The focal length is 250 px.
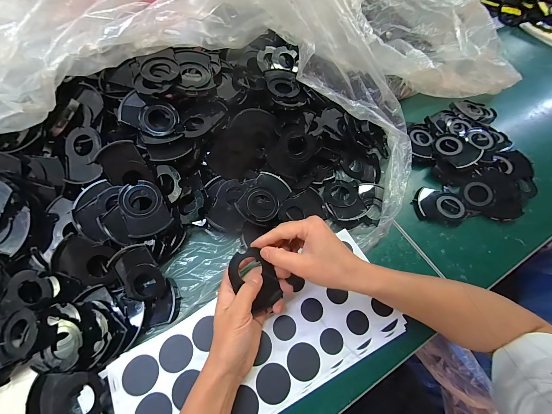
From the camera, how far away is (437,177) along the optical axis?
1.450 ft

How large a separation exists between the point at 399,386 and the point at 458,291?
0.252 metres

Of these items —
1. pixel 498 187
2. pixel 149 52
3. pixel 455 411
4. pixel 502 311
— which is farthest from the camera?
pixel 455 411

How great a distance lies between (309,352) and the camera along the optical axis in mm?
313

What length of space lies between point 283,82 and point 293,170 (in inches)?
6.09

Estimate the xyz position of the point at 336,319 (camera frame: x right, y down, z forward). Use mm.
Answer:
(80, 148, 332)

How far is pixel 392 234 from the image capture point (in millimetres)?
398

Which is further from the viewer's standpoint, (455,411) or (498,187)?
(455,411)

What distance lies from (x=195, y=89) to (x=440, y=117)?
457 millimetres

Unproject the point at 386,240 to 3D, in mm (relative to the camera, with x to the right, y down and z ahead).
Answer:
(172, 51, 393)

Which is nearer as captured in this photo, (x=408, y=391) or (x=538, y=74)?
(x=408, y=391)

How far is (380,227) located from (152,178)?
33.8 cm

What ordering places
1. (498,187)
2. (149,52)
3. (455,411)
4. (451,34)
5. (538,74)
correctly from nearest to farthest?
(149,52), (498,187), (451,34), (538,74), (455,411)

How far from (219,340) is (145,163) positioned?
250 millimetres

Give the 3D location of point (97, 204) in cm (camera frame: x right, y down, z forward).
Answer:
(-23.8, -0.3, 33.8)

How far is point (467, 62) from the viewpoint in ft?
1.664

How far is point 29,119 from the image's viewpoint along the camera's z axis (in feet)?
1.144

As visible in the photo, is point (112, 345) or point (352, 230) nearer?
point (112, 345)

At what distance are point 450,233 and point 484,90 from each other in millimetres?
334

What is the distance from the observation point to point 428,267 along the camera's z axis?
372 millimetres

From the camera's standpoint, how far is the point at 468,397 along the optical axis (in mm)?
588

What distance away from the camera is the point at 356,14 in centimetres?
46.4

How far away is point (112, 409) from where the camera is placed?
280 millimetres
